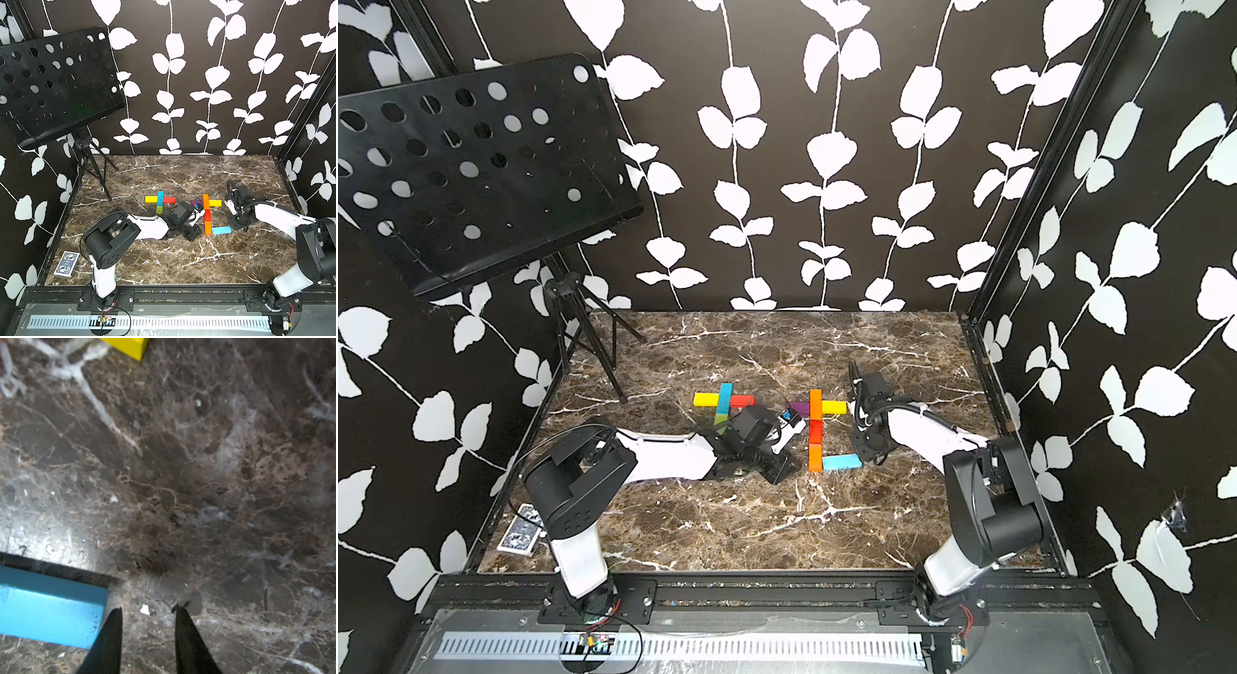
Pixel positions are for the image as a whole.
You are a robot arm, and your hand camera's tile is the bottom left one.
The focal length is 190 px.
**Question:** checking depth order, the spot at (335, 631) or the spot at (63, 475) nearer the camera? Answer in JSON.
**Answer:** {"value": "spot at (63, 475)"}

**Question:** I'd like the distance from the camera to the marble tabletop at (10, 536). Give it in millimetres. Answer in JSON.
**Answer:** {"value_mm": 92}

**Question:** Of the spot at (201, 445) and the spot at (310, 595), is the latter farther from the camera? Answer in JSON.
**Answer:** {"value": true}

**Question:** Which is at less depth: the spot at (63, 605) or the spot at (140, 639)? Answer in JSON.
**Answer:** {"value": "spot at (63, 605)"}

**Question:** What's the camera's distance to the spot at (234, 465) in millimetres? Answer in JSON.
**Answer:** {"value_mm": 108}

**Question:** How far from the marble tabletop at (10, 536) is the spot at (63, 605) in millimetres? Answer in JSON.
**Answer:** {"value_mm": 45}

